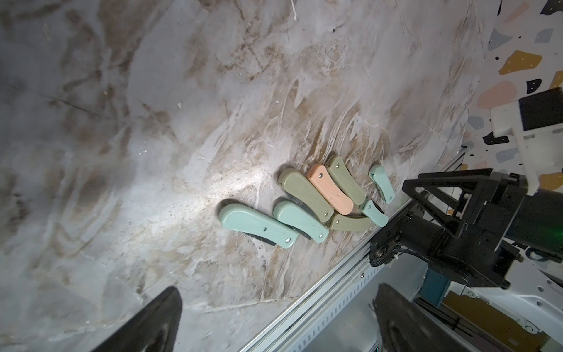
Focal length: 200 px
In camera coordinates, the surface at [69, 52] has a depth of 9 centimeters.
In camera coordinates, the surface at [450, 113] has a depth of 39 centimeters.
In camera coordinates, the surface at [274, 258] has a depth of 23 centimeters.
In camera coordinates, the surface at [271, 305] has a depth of 25 centimeters.
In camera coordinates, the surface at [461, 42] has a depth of 32 centimeters.
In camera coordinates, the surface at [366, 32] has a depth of 20 centimeters.
